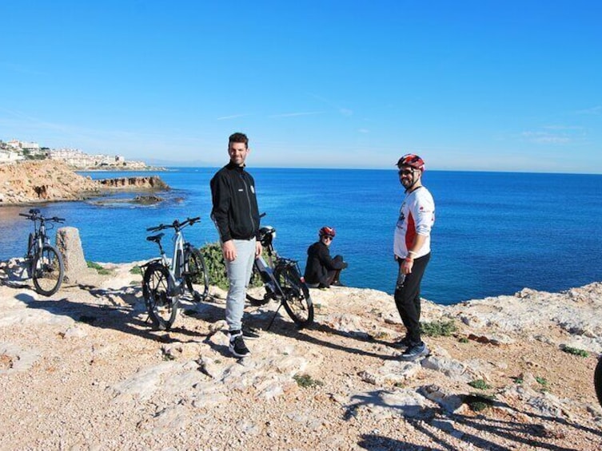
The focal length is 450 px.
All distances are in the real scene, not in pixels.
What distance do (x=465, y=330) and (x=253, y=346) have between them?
4082 mm

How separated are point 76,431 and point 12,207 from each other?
65.4 metres

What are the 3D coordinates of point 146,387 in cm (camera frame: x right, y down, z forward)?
(-183, 193, 537)

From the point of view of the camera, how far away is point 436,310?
998cm

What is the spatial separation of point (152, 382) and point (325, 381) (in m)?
2.11

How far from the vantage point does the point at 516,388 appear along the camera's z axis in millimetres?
5362

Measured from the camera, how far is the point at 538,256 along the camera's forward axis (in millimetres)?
31468

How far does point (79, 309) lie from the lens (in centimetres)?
852

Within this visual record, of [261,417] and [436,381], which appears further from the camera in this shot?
[436,381]

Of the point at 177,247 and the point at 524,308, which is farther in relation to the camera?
the point at 524,308

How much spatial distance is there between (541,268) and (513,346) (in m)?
23.0

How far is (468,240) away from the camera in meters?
38.3

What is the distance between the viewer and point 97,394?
207 inches

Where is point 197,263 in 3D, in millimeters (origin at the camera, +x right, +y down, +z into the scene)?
(-1844, 687, 8076)

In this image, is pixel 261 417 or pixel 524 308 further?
pixel 524 308

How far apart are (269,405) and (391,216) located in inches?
2173

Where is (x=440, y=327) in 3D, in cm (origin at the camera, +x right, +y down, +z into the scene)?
(243, 179, 790)

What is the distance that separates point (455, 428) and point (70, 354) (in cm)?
521

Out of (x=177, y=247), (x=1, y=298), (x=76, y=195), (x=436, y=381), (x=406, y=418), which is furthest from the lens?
(x=76, y=195)

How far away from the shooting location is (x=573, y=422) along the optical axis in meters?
4.64

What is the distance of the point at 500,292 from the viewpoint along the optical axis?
858 inches

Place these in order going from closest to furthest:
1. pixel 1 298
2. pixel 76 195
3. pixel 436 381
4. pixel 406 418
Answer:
pixel 406 418 < pixel 436 381 < pixel 1 298 < pixel 76 195

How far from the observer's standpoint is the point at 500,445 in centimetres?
425
